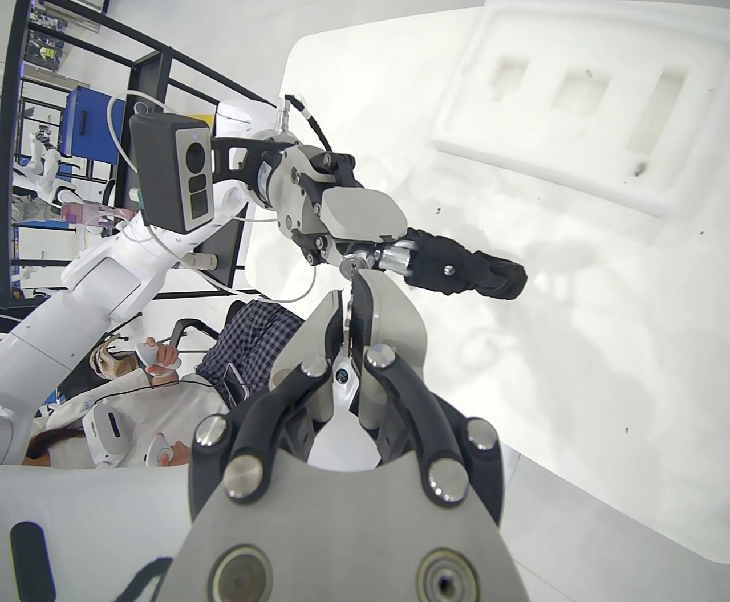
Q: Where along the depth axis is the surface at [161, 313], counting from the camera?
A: 265.5cm.
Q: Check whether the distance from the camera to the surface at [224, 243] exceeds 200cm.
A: no
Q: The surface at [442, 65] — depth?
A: I'd estimate 41.5cm.
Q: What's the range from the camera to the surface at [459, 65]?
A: The camera is 37.3cm from the surface at [459, 65].
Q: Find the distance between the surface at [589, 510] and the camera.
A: It's roughly 79.0cm from the lens.
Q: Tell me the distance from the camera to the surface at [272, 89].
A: Somewhere near 152.1cm.
